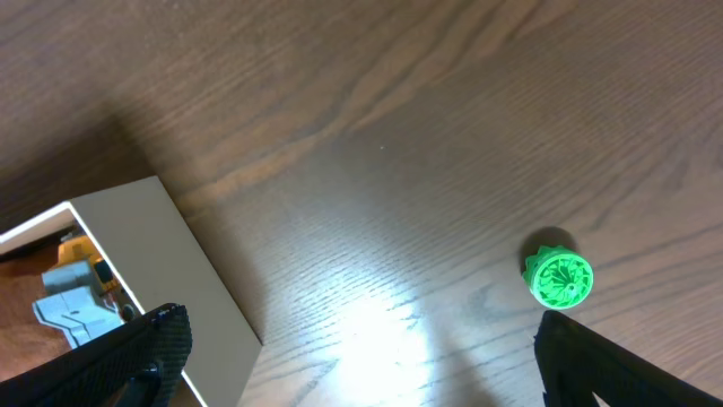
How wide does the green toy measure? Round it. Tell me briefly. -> Somewhere near 5 cm.
